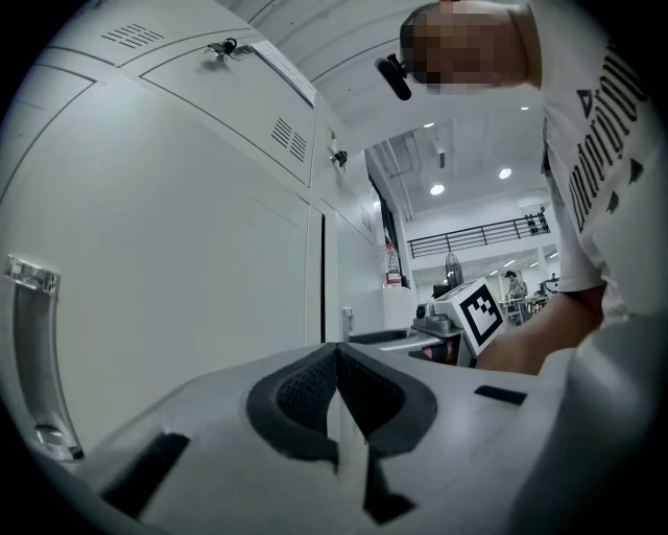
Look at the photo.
depth of the surface at [458, 157]
No need to be exact. Answer: roughly 3.5 m
Guess how far the surface at [422, 192] is from the lens. No need to be exact. Answer: roughly 5.1 m
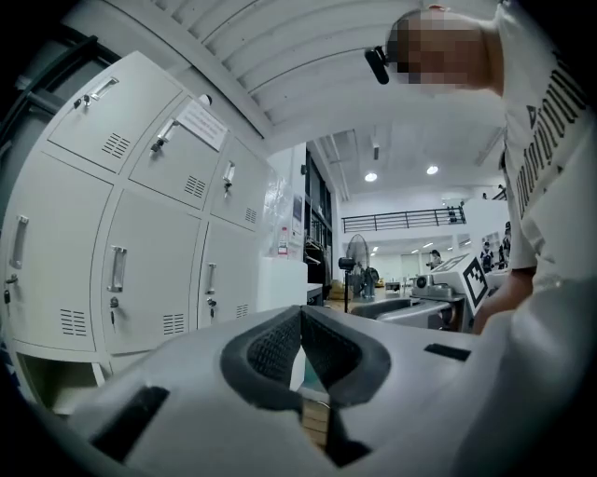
depth of the surface at [180, 147]
No need to be exact. Answer: roughly 0.3 m
Guess how far the surface at [320, 167] is from the lens. No need to be exact. Answer: roughly 4.6 m
